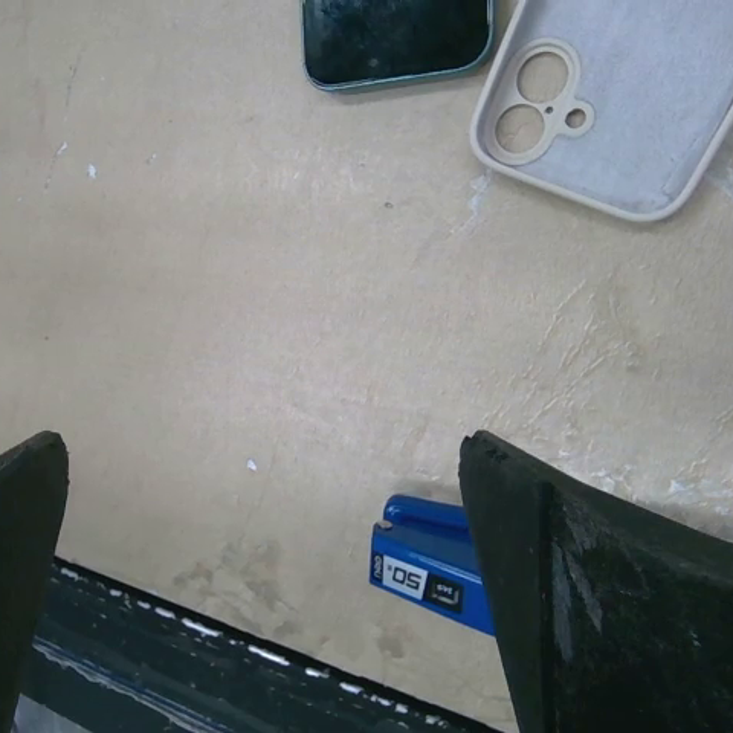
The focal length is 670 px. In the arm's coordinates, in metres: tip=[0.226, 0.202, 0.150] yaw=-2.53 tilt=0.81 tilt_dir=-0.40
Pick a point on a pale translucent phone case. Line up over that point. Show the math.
Pale translucent phone case: pixel (665, 60)
Where the gripper would land: (435, 344)
Gap right in the picture ≈ 0.069 m
Gap up in the picture ≈ 0.100 m
Picture right, in the arm's axes = (cos(yaw), sin(yaw)) = (cos(-2.53), sin(-2.53)) = (-0.819, -0.574)
Picture up, in the arm's axes = (-sin(yaw), cos(yaw)) = (0.574, -0.819)
Move = gap right × picture right + gap up × picture up = 0.069 × (-0.819, -0.574) + 0.100 × (0.574, -0.819) = (0.001, -0.122) m
Goal = tip + move = (0.226, 0.202) + (0.001, -0.122) = (0.227, 0.080) m
Length of the move = √(0.001² + (-0.122)²) = 0.122 m
Lined up already (within 0.02 m)? 0.122 ≥ 0.02, so no
